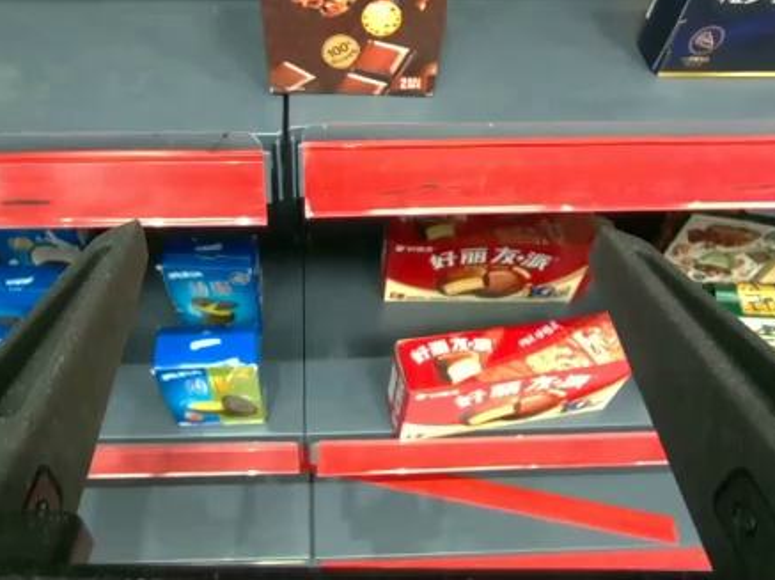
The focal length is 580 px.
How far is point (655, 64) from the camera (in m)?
0.324
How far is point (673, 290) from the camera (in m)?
0.103
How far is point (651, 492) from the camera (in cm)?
88.1
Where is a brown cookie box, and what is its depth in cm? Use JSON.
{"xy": [352, 13], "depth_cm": 28.7}
